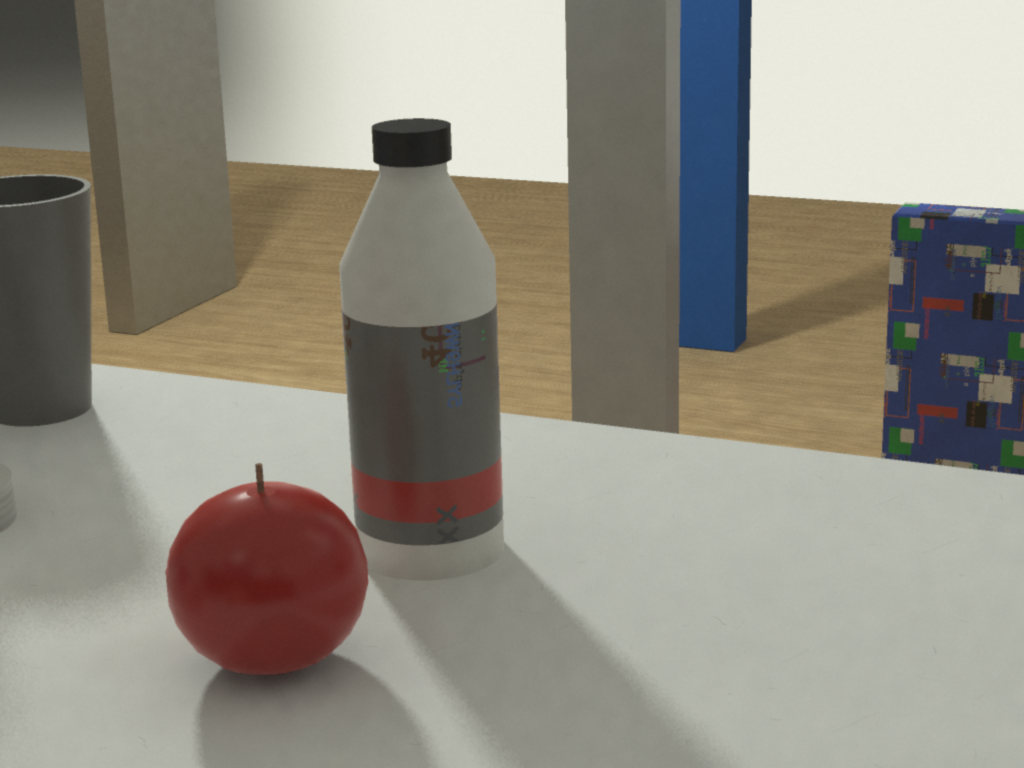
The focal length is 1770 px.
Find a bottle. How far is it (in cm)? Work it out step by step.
Location: (422, 366)
Edge pixels: (409, 118), (434, 579)
Size in the image = √((434 − 409)² + (579 − 118)²) = 462 px
Physical size ≈ 17.9 cm
Distance from the camera = focal length × physical size ÷ size in the image = 1770 × 17.9 ÷ 462 = 68.6 cm
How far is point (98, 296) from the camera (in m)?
4.46
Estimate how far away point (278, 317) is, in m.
4.24
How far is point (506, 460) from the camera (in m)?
0.82
